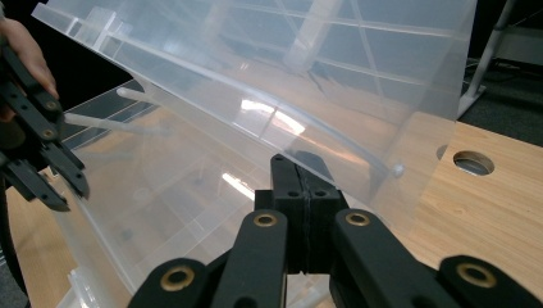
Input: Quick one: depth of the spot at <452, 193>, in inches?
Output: 14.1 in
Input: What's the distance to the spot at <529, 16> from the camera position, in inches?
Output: 53.7 in
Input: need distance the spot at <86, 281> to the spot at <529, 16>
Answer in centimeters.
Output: 197.8 cm
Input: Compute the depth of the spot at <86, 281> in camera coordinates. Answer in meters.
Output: 0.221 m
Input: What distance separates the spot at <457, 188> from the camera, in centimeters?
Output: 36.4 cm
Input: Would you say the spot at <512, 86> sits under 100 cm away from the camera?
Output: no
